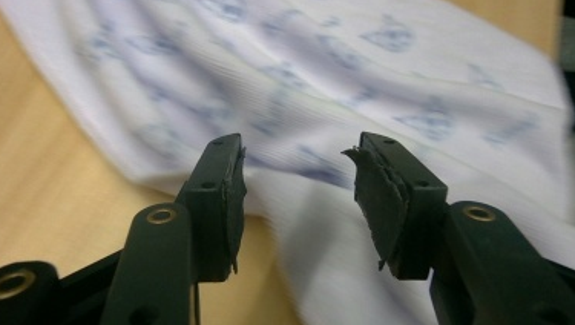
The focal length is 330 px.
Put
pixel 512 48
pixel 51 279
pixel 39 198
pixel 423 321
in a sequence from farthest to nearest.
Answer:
pixel 512 48 > pixel 39 198 > pixel 423 321 > pixel 51 279

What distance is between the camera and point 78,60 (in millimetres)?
187

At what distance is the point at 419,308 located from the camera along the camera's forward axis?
0.402ft

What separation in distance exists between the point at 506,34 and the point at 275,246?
211mm

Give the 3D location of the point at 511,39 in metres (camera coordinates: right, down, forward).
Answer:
(0.148, -0.082, 0.225)

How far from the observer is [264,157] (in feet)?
0.547

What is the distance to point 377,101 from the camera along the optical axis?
0.191 m

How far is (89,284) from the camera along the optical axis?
63 millimetres

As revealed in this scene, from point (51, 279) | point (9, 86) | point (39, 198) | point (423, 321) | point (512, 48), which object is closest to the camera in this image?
point (51, 279)

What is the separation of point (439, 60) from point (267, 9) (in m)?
0.112

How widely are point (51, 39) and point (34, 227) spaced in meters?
0.117

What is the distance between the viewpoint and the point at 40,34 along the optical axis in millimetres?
192

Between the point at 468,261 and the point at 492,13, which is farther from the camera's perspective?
the point at 492,13

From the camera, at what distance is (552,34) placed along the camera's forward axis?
0.233 meters

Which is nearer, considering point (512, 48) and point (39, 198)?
point (39, 198)

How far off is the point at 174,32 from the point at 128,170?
3.48 inches

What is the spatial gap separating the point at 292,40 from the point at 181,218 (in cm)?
15.7

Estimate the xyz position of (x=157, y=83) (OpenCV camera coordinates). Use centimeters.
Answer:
(-7.2, -4.4, 18.2)

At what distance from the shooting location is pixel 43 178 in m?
0.152

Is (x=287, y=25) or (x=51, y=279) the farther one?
(x=287, y=25)

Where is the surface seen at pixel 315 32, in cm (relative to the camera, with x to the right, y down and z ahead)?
(1.6, -7.9, 20.3)

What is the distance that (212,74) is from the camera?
0.591 feet

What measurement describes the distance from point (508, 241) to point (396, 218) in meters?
0.023
